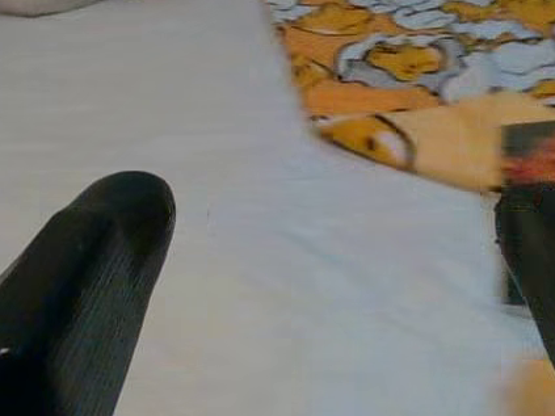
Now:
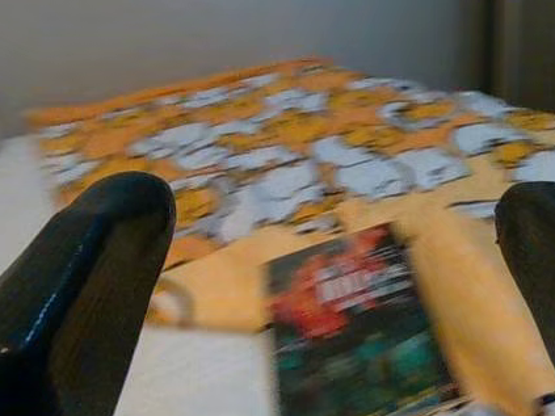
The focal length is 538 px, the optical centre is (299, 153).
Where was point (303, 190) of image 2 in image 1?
[544, 69]
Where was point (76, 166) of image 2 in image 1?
[295, 7]
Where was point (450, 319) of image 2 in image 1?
out of view
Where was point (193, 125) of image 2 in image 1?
out of view
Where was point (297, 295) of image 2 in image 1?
[539, 164]
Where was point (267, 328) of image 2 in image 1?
[496, 189]
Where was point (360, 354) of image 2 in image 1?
out of view
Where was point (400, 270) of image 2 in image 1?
out of view
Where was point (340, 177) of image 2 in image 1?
out of view
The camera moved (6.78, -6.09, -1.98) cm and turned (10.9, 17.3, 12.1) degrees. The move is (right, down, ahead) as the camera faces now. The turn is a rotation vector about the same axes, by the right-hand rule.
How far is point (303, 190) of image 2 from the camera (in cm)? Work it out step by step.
Same point in image 1: (544, 69)
Lens distortion: small
Corrected for the turn = (544, 69) rotated by (-10.9, -17.3, -12.1) degrees = (355, 146)
Disparity in x = 355 - 303 = 52 px
Pixels from centre = 355 - 299 = 56 px
Depth = (focal length · move right - pixels from centre · move ahead) / disparity = (538 · 6.78 - 56 · (-1.98)) / 52 = (3647.64 - (-110.88)) / 52 = 3758.52 / 52 = 72.3 cm
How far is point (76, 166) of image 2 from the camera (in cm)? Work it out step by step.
Same point in image 1: (295, 7)
Lens distortion: small
Corrected for the turn = (295, 7) rotated by (-10.9, -17.3, -12.1) degrees = (110, 129)
Disparity in y = 129 - 166 = -37 px
Pixels from centre = 129 - 153 = -24 px
Depth = (focal length · move down - pixels from centre · move ahead) / disparity = (538 · (-6.09) - (-24) · (-1.98)) / (-37) = (-3276.42 - 47.52) / (-37) = -3323.94 / (-37) = 89.8 cm
